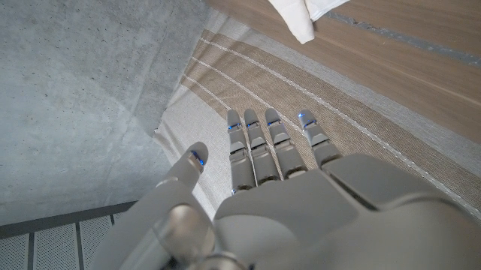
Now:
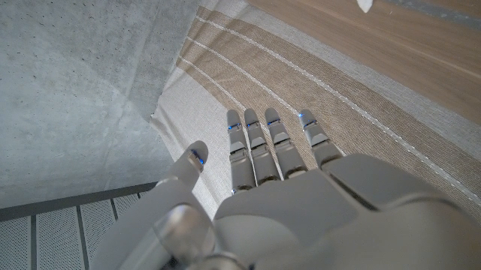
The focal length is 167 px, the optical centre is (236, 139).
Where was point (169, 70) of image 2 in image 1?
[174, 88]
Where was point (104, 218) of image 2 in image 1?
[103, 235]
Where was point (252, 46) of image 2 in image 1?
[254, 66]
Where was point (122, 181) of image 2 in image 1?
[123, 196]
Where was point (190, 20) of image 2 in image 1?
[195, 42]
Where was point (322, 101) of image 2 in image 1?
[323, 118]
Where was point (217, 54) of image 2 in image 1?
[221, 73]
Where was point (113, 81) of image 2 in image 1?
[120, 98]
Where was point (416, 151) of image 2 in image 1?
[416, 166]
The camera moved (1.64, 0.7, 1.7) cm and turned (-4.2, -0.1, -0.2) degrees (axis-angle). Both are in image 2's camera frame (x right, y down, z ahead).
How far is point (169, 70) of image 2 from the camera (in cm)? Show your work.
Match in image 1: (174, 88)
Lens distortion: small, but non-square pixels can throw off triangulation
Depth ≈ 103.9 cm
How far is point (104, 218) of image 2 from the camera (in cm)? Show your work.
Match in image 1: (103, 235)
Lens distortion: small, but non-square pixels can throw off triangulation
Depth ≈ 120.5 cm
